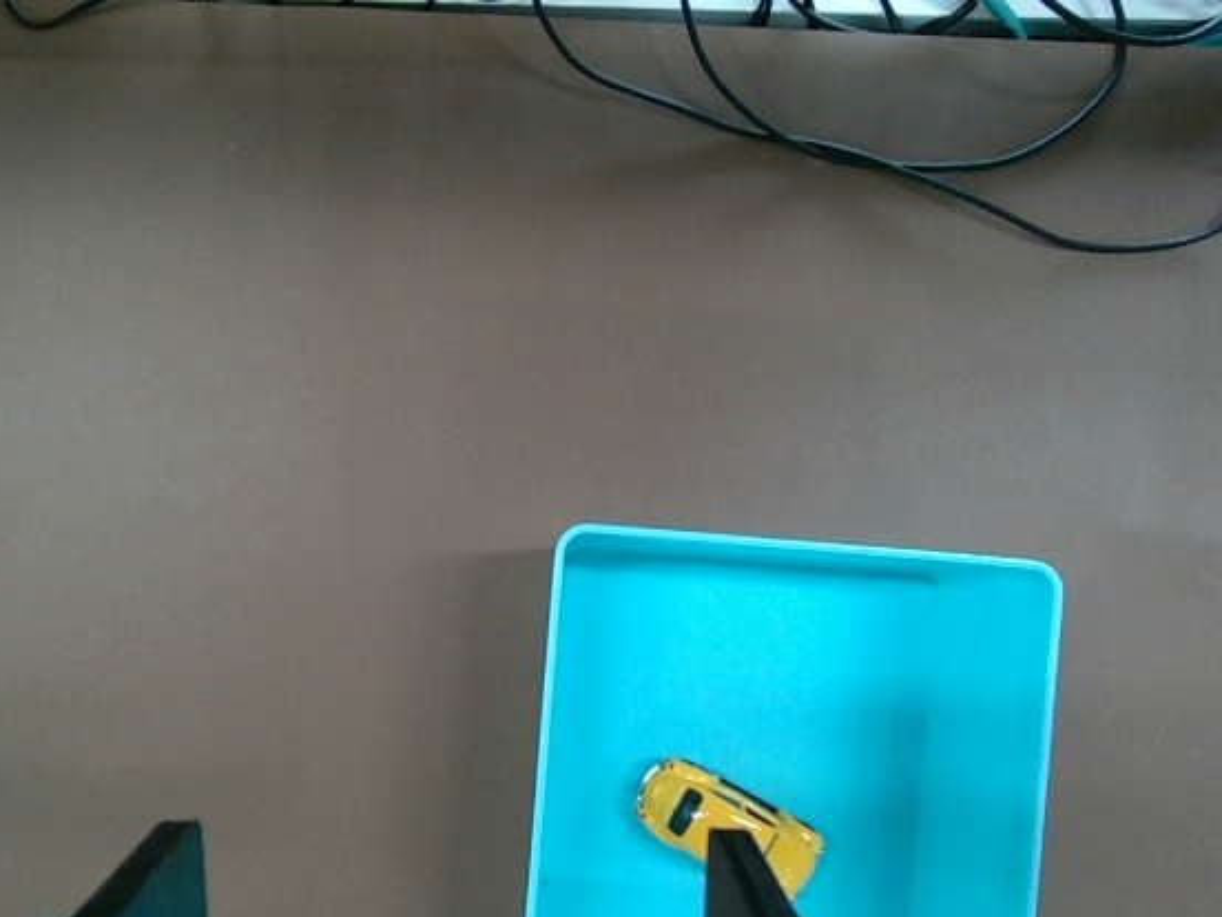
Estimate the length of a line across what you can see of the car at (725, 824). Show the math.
Actual span ≈ 10.4 cm
Endpoints: (640, 785), (815, 866)
Apparent span = √((815 − 640)² + (866 − 785)²) = 193 px
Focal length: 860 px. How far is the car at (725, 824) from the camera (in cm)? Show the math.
Distance = focal length × actual span ÷ apparent span = 860 × 10.4 ÷ 193 = 46.3 cm
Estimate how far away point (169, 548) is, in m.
0.505
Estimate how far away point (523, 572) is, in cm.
50.4
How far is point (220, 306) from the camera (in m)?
0.509
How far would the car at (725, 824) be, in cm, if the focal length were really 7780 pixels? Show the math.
Distance = focal length × actual span ÷ apparent span = 7780 × 10.4 ÷ 193 = 419.2 cm
